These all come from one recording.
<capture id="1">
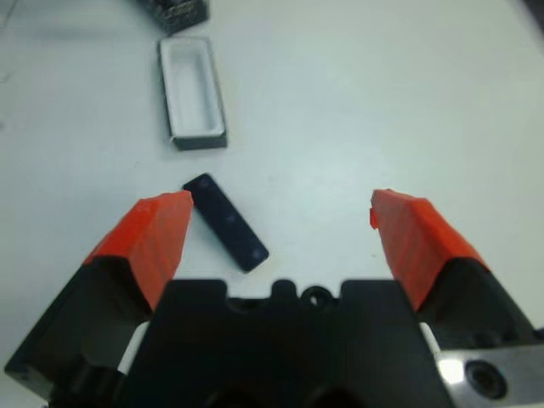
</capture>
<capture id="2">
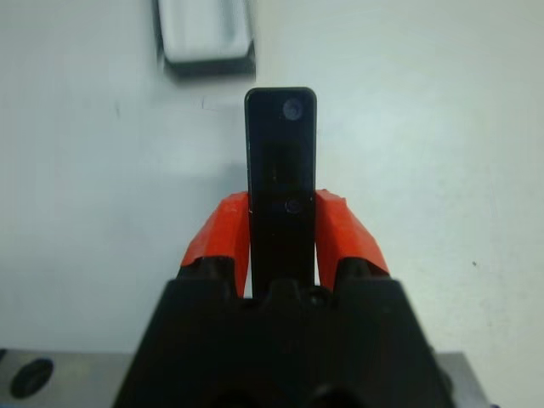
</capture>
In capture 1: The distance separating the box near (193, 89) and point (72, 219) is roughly 14cm.
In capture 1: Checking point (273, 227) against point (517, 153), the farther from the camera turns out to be point (517, 153).
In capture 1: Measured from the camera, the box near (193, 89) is 22cm away.
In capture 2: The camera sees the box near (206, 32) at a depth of 13cm.
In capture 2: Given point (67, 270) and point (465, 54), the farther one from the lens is point (465, 54).
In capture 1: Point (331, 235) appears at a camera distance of 23cm.
